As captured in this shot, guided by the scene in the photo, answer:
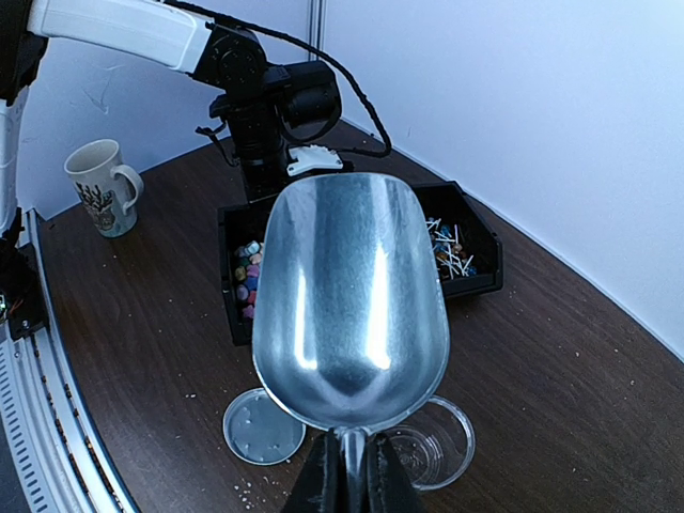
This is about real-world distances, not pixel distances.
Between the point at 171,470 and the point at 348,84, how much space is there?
817mm

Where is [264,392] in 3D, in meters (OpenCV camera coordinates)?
(-0.092, 0.154, 0.375)

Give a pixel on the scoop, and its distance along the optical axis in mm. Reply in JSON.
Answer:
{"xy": [352, 294], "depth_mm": 124}

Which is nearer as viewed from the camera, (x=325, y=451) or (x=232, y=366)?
(x=325, y=451)

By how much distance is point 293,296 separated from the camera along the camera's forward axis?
12.0 cm

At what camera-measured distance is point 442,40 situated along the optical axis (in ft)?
1.858

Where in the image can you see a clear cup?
[440, 442]

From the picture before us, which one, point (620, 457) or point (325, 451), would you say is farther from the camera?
point (620, 457)

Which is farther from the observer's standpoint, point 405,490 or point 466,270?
point 466,270

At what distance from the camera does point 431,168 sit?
72.4 centimetres

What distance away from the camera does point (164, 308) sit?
43.7 cm

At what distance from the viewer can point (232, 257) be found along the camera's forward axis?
0.462m

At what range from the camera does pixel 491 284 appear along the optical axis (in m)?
0.465

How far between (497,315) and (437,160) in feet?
1.204

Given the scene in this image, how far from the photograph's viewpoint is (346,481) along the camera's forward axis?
72 millimetres

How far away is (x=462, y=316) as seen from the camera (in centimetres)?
47.3

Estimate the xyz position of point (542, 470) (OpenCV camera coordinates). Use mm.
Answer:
(227, 252, 327)

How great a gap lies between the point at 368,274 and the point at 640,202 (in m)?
0.551

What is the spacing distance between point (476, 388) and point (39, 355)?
1.908 feet
